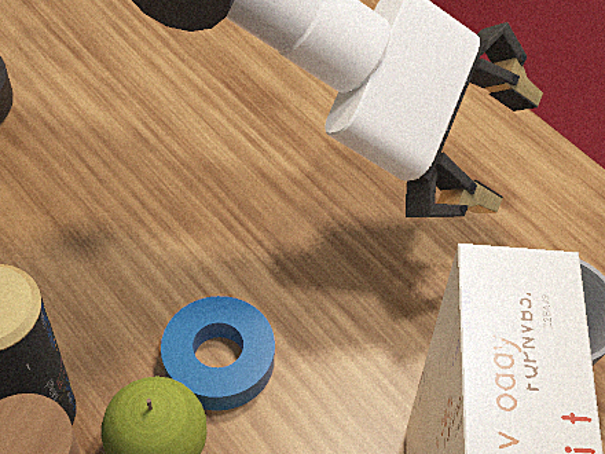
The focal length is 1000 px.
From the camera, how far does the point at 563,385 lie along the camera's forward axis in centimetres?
41.6

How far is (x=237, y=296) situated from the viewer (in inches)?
26.52

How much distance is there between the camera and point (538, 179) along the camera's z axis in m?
0.741

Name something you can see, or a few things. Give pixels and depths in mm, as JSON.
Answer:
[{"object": "can", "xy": [2, 337], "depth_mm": 499}]

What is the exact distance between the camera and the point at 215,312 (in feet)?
2.111

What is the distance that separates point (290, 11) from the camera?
0.537 metres

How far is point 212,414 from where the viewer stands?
24.54 inches
